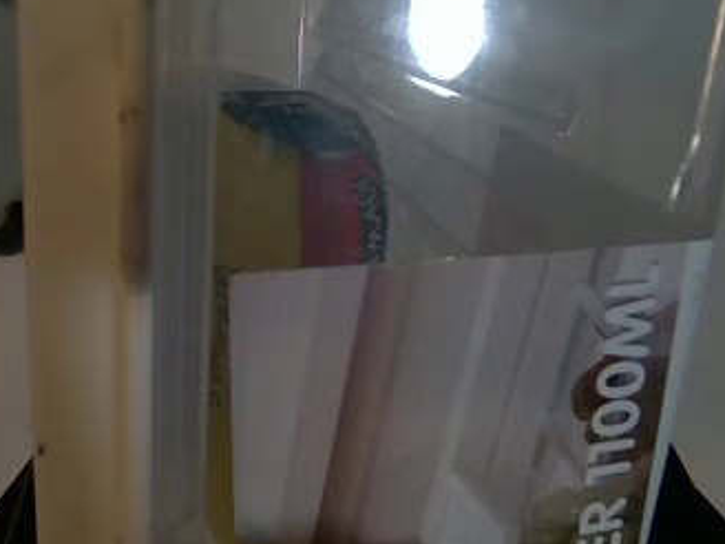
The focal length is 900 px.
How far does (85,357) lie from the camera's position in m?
0.063

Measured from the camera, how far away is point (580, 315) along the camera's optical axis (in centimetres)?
7.1

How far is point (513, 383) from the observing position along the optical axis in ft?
0.235

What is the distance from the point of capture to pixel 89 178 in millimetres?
62

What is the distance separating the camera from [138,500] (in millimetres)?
64

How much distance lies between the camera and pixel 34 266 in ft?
0.208

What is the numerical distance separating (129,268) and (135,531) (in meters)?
0.019

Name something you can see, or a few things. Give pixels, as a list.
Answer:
- clear plastic container (429, 248)

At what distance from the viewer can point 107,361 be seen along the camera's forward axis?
6.4 centimetres

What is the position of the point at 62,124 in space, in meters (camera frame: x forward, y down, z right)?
(0.062, -0.011, -0.021)

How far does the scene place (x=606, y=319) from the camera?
0.071 m

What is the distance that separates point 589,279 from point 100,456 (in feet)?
0.127

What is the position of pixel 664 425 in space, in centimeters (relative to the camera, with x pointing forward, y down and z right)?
(7.4, 1.2, 2.3)

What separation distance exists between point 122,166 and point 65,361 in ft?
0.049
